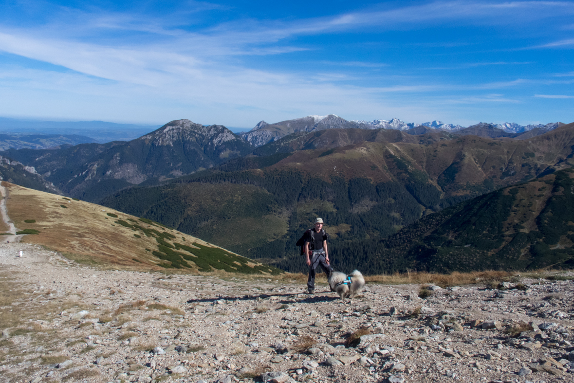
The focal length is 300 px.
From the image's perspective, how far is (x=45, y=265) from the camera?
86.4 feet

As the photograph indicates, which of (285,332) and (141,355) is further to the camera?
(285,332)

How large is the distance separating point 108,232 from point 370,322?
4865 centimetres

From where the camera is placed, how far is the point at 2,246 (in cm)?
3116

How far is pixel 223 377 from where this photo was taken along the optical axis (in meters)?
7.76

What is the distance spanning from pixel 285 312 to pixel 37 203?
66550mm

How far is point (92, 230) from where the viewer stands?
4628 centimetres

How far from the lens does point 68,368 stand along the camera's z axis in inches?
343

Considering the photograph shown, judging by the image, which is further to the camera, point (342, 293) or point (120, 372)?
point (342, 293)

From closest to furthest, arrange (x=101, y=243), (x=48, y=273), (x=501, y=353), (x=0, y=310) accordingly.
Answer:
1. (x=501, y=353)
2. (x=0, y=310)
3. (x=48, y=273)
4. (x=101, y=243)

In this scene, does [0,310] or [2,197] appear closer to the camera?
[0,310]

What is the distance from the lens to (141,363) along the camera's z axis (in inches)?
350

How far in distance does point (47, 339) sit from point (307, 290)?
1210 centimetres

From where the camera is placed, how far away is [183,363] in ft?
29.0

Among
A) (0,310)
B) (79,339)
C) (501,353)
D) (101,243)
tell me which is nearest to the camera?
(501,353)

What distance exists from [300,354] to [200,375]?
293 centimetres

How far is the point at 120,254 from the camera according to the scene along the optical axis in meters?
38.7

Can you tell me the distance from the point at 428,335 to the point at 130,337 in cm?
1053

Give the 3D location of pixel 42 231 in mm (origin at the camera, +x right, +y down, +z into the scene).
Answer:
(-32471, 5369, 39656)

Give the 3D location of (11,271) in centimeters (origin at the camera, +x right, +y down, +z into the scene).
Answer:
(-2143, 626, 2325)

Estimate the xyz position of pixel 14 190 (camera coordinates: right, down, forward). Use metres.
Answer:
(-69.58, -0.37, 76.31)

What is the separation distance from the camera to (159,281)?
2334 centimetres

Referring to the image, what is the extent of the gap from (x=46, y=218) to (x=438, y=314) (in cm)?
5826
